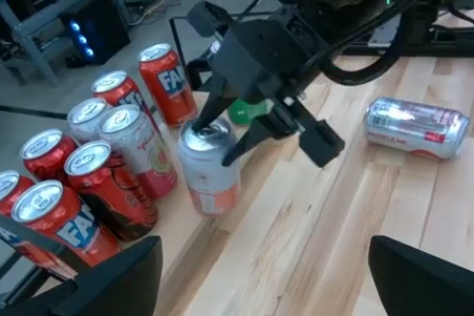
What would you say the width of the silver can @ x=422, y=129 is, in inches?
It's about 2.5 inches across.
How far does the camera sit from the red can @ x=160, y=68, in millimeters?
I'd estimate 507 millimeters.
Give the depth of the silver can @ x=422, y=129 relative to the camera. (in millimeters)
The depth is 437 millimeters.
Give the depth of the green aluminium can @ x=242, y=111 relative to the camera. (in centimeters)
About 52.4 centimeters from the camera.
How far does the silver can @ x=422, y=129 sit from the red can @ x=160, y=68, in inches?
Approximately 14.7 inches.
